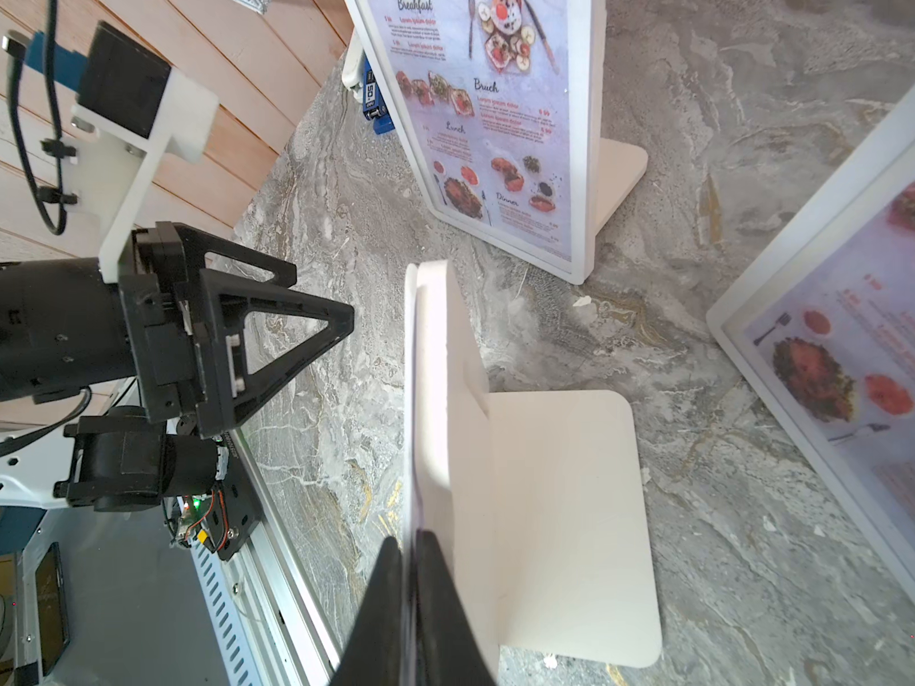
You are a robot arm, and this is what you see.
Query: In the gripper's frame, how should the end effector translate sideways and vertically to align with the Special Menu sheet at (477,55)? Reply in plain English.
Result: You'd move 33 millimetres to the right and 122 millimetres up.
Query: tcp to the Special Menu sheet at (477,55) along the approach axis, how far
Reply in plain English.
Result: 181 millimetres in the pointing direction.
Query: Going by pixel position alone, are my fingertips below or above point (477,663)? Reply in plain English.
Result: The fingertips appear above point (477,663) in the shot.
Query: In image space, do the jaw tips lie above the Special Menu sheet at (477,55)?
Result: No.
